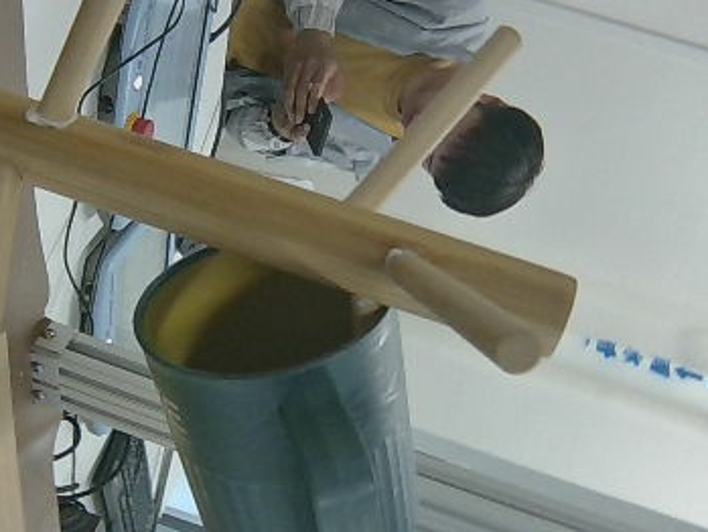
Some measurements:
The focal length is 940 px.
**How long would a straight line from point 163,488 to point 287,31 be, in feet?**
2.9

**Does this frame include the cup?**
Yes

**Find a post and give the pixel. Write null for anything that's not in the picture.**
110,163

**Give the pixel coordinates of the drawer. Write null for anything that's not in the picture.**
null

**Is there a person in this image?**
Yes

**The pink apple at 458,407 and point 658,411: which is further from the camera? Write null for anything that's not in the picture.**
null

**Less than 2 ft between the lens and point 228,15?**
No

